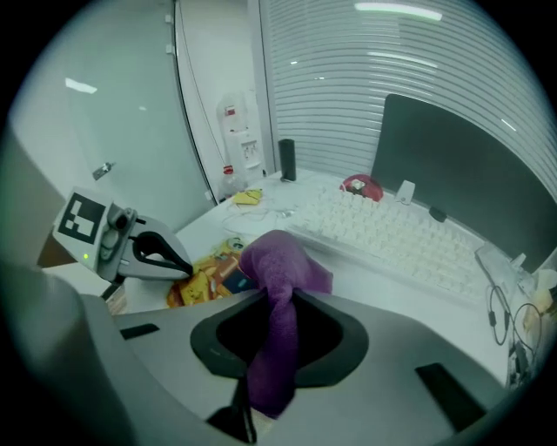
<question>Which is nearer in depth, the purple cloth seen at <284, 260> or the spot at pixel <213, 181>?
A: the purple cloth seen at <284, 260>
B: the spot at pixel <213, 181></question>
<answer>A</answer>
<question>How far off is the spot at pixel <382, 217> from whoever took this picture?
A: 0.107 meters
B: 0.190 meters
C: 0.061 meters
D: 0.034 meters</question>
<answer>B</answer>
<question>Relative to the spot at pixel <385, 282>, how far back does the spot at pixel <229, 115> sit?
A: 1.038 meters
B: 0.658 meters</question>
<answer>A</answer>
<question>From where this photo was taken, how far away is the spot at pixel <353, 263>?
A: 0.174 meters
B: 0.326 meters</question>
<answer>A</answer>
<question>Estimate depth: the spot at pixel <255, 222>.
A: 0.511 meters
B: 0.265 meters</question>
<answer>B</answer>
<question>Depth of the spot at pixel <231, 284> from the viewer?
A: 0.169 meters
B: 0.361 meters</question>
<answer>A</answer>
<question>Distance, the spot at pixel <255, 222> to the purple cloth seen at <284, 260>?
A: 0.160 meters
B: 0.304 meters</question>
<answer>A</answer>
